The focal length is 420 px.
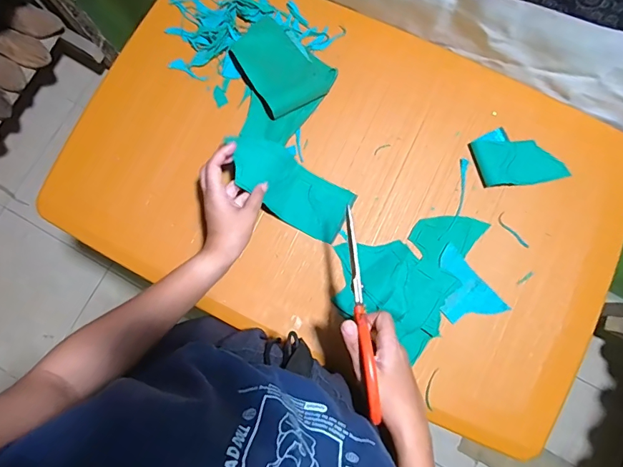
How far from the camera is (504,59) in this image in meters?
0.57

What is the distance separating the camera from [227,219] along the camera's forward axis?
468 millimetres

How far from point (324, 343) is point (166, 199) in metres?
0.29

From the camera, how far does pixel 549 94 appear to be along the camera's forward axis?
59.4cm

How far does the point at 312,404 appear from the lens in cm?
32.3

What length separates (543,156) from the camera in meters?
0.58

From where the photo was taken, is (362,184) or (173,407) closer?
(173,407)

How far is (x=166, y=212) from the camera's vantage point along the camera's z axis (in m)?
0.57

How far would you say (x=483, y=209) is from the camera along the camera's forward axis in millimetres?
577

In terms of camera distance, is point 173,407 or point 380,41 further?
point 380,41

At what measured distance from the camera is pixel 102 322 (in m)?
0.39

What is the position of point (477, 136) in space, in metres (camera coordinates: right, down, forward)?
(0.233, -0.138, 0.587)

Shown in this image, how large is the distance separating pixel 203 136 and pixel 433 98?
13.19 inches

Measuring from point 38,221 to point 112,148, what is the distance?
2.834 feet

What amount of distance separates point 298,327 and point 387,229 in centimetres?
17.7

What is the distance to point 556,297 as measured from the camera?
0.56 m

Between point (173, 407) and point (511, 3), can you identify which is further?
point (511, 3)

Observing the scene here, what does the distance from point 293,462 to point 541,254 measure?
1.509ft

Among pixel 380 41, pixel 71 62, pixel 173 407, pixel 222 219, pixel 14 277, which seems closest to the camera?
pixel 173 407

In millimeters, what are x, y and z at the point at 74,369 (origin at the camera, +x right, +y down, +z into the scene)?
(-202, 115, 354)

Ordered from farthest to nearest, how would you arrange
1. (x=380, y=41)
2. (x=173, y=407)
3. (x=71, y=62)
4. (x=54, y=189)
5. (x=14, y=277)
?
(x=71, y=62)
(x=14, y=277)
(x=380, y=41)
(x=54, y=189)
(x=173, y=407)

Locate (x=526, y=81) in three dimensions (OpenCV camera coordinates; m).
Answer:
(0.303, -0.215, 0.588)

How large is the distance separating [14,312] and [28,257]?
160mm
